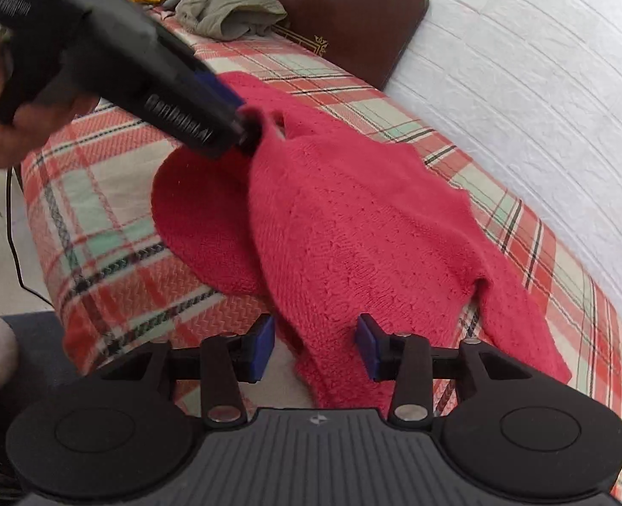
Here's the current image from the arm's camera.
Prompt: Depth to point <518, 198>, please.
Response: Maybe 46.4 centimetres.

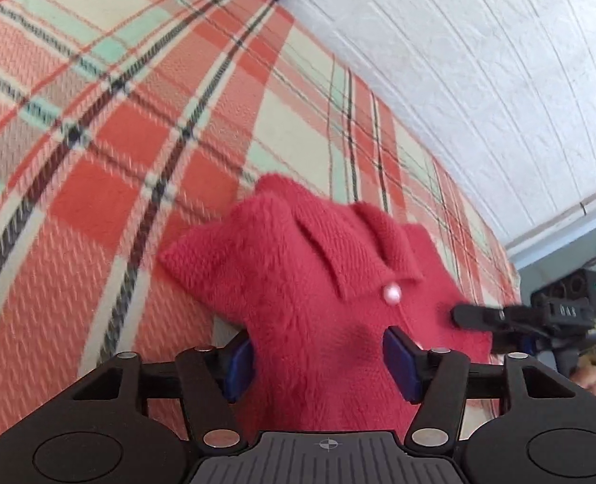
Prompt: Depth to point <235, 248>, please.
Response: Maybe 14.4 centimetres.

